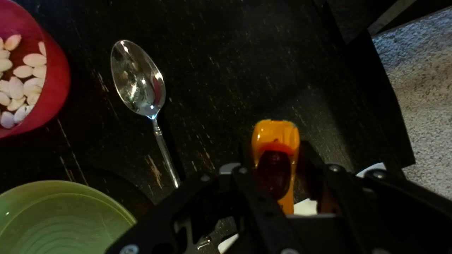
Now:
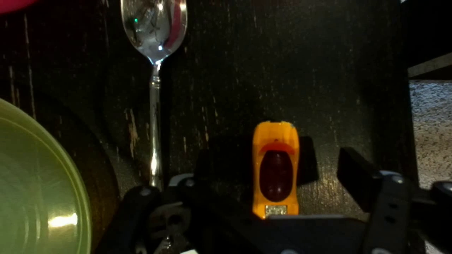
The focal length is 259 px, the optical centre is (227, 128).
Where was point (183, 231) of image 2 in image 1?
on the gripper
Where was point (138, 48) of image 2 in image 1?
[137, 112]
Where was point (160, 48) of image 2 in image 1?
[152, 107]
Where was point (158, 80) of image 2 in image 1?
[159, 129]
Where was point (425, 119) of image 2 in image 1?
[415, 59]
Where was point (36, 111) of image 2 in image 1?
[87, 180]
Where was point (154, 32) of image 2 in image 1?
[144, 99]
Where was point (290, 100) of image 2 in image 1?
[257, 106]
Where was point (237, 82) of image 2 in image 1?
[215, 108]
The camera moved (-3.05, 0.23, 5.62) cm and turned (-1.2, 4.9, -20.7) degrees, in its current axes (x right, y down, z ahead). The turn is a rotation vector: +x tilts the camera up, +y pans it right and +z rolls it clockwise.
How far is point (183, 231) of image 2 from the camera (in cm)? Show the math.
Match in image 1: it moves with the camera, so can't triangulate
Depth ~ 11.8 cm
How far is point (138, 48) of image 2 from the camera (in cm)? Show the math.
Match in image 1: (137, 112)
Lens distortion: small
Corrected for the turn = (137, 112) rotated by (1.2, -4.9, 20.7) degrees = (125, 70)
Shift in y = 70 - 48 = 22 px
Pixels from centre = 70 - 128 = -58 px
Depth = (focal length * move down - pixels from centre * move ahead) / shift = (259 * 0.23 - (-58) * 5.62) / 22 = (59.57 - (-325.96)) / 22 = 385.53 / 22 = 17.5 cm
